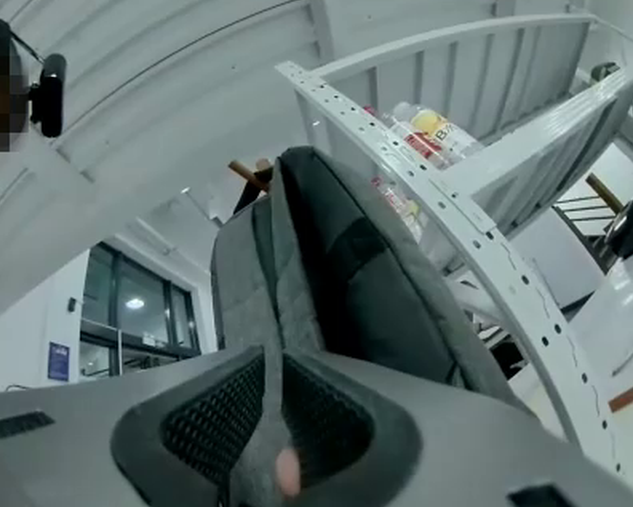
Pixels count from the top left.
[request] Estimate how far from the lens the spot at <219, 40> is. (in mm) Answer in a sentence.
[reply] Measured from the camera, the spot at <219, 40> is 948 mm away.
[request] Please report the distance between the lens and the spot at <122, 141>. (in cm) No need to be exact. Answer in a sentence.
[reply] In camera coordinates, the spot at <122, 141> has a depth of 111 cm.
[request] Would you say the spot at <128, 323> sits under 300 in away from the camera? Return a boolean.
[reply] True
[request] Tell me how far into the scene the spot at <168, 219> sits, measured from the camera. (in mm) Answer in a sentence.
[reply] From the viewpoint of this photo, the spot at <168, 219> is 3492 mm away.
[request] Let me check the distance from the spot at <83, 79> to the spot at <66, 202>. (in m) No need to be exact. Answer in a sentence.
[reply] Measured point to point, the spot at <83, 79> and the spot at <66, 202> are 0.90 m apart.
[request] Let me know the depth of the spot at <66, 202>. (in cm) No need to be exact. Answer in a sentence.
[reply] The z-distance from the camera to the spot at <66, 202> is 113 cm.
